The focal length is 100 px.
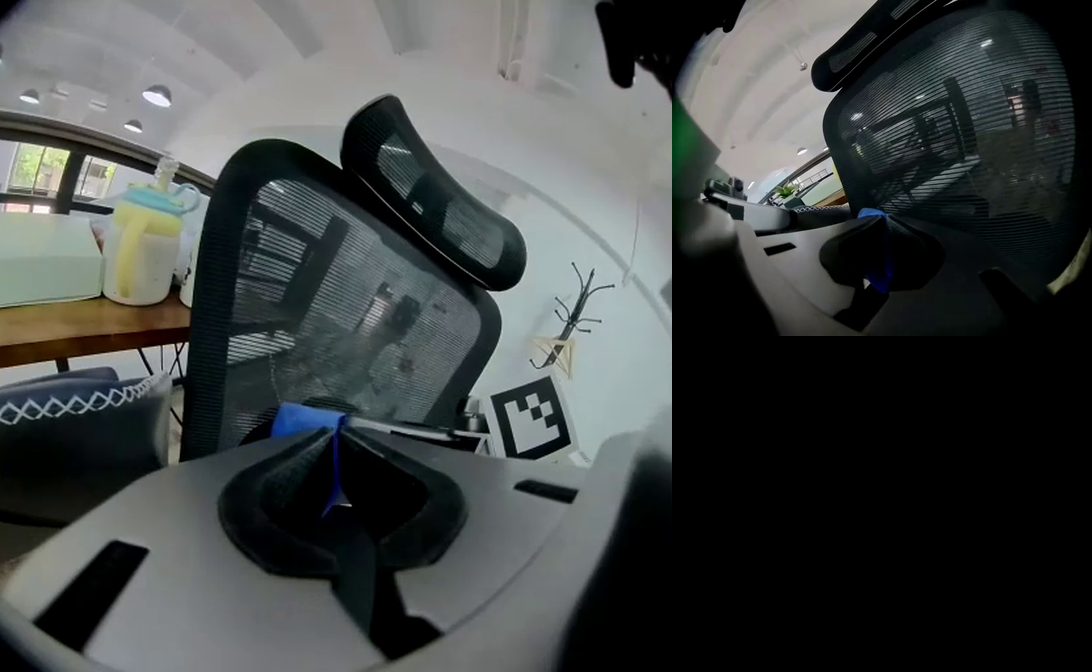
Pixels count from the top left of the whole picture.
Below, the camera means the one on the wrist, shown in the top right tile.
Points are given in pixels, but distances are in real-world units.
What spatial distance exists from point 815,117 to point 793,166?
3472 millimetres

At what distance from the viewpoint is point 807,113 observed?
3.391m

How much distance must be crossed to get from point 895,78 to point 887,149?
10.9cm

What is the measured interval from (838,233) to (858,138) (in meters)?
0.159

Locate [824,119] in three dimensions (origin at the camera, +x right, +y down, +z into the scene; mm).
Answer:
(-168, -131, 239)

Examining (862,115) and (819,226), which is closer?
(862,115)

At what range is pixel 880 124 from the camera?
0.148 metres

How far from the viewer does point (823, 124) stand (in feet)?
0.809

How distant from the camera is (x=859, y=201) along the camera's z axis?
0.692 ft

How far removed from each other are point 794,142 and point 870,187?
21.836ft

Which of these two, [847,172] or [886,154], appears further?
[847,172]

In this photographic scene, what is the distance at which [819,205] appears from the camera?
1.215 ft

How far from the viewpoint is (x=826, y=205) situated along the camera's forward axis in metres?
0.347

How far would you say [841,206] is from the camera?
0.254 m

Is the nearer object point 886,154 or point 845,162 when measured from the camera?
point 886,154

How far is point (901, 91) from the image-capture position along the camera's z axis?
119 millimetres

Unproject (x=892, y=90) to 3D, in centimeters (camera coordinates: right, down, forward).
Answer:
(1.1, -11.2, 12.5)
